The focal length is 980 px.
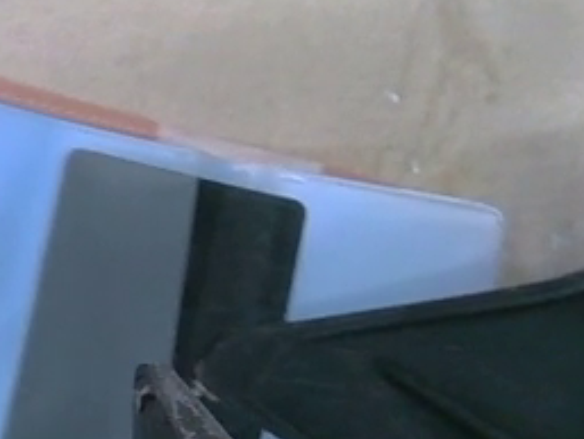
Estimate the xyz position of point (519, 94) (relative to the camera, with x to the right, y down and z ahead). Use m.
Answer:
(0.059, -0.034, 0.281)

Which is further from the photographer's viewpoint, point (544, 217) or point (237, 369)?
point (544, 217)

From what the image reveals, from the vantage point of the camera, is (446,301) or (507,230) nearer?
(446,301)

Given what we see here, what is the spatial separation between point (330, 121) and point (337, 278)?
3.8 centimetres

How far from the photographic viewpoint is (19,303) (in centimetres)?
19.9

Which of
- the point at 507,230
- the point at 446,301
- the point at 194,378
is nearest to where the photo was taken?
the point at 446,301

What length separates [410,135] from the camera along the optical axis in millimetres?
259

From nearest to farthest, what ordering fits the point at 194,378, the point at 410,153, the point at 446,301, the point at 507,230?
the point at 446,301, the point at 194,378, the point at 410,153, the point at 507,230

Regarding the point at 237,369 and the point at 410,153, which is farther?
the point at 410,153

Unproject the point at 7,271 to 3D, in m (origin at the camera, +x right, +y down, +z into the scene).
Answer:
(-0.059, 0.011, 0.197)

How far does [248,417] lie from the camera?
7.99 inches

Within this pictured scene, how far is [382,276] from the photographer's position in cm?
25.5

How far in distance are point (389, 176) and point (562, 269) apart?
6.7 centimetres

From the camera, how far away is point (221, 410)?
20.4cm

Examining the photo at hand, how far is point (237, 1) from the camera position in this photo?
8.95 inches

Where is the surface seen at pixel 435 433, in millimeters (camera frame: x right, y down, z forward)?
(27, 41, 198)

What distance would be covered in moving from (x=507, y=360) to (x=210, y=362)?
0.058 m

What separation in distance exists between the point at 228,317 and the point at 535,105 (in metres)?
0.111

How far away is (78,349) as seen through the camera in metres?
0.208

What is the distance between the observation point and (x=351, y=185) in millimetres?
248

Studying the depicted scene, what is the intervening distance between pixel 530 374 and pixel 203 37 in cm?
9.9

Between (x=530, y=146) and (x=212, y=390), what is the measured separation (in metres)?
0.125

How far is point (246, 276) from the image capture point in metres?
0.230
